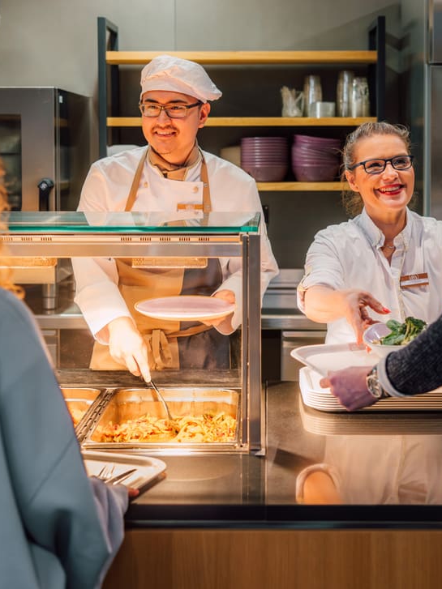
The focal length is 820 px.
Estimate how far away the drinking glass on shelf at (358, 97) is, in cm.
359.8
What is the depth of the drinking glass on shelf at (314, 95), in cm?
363.1
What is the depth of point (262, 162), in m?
3.568
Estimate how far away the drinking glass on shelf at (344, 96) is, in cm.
361.1
